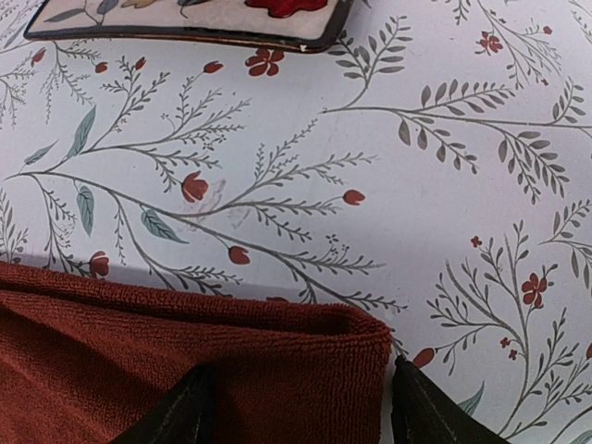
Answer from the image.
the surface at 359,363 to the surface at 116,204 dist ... 109 millimetres
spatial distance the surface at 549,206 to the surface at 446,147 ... 52 millimetres
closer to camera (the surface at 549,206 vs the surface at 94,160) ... The surface at 549,206
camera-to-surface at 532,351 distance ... 90 millimetres
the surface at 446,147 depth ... 107 millimetres
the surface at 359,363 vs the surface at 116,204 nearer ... The surface at 359,363
